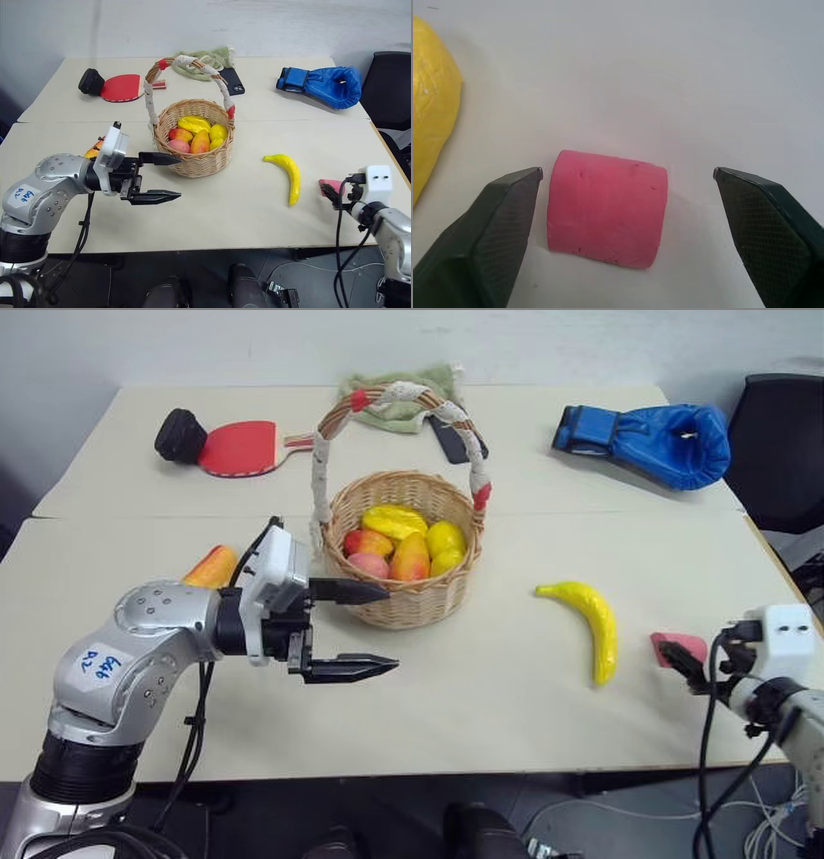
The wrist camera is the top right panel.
**What's the grasp width for the small pink block at pixel 608,208 in m?**
0.044 metres

